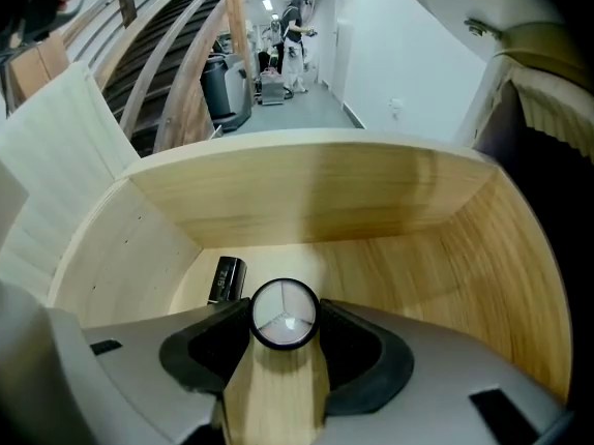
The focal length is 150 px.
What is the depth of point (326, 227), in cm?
12.1
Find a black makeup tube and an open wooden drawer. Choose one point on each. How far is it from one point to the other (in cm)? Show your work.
Black makeup tube: at (227, 279), depth ≈ 11.7 cm
Open wooden drawer: at (318, 197), depth ≈ 9.2 cm
Difference in the image plane ≈ 9.1 cm
Depth difference = 11.7 − 9.2 = 2.5 cm
Total distance = √(difference in the image plane² + depth difference²) = √(9.1² + 2.5²) = 9.4 cm
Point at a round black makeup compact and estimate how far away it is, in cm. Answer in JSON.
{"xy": [285, 312], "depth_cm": 9.4}
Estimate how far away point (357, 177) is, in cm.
7.9
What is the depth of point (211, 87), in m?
0.987
